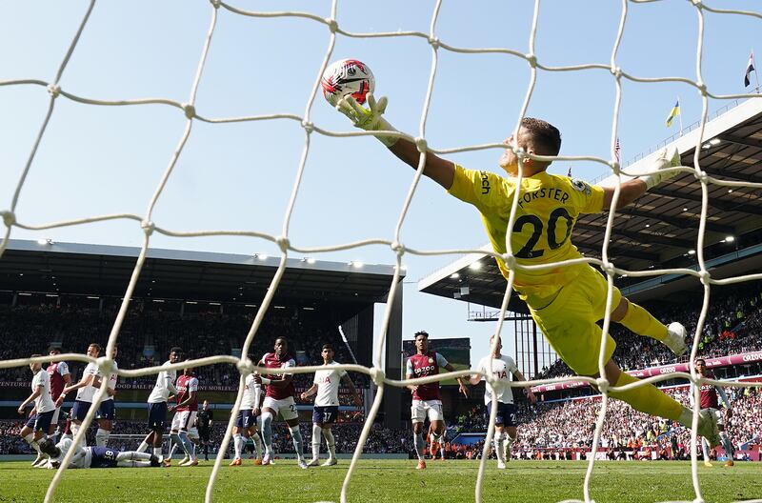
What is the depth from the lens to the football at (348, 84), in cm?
336.1
